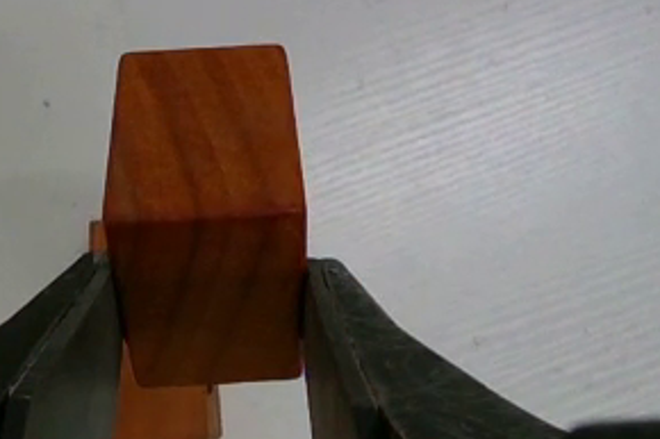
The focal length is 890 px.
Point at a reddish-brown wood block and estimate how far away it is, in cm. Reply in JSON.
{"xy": [205, 185], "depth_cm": 13.2}
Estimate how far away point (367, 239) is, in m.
0.315
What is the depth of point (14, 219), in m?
0.310
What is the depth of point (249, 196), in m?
0.130
